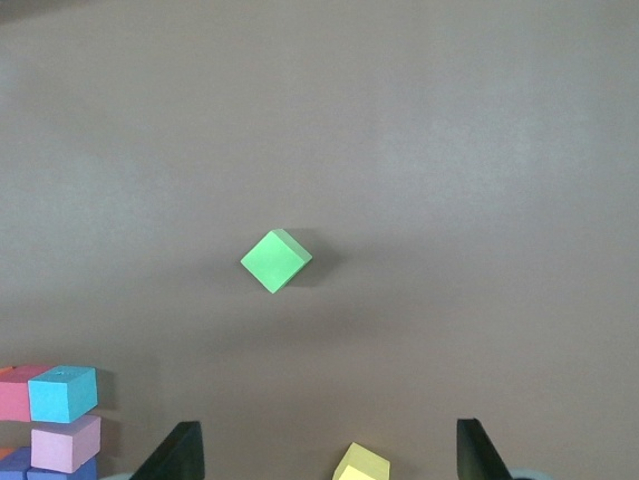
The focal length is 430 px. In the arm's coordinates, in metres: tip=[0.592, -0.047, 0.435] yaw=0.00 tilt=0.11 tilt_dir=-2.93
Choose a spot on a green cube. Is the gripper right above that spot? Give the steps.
Green cube: at (276, 260)
Where the gripper would land: (384, 268)
Error right in the image ≈ -0.132 m
Error up in the image ≈ 0.019 m
Image right, in the arm's axes = (cos(yaw), sin(yaw)) = (cos(0.00), sin(0.00)) = (1.000, 0.000)
Image up, in the arm's axes = (-sin(yaw), cos(yaw)) = (0.000, 1.000)
Move = error right × image right + error up × image up = -0.132 × (1.000, 0.000) + 0.019 × (0.000, 1.000) = (-0.132, 0.019) m
New position = tip + move = (0.592, -0.047) + (-0.132, 0.019) = (0.460, -0.028) m
Distance to move = √((-0.132)² + 0.019²) = 0.133 m
Lined up (within 0.02 m)? 0.133 ≥ 0.02, so no
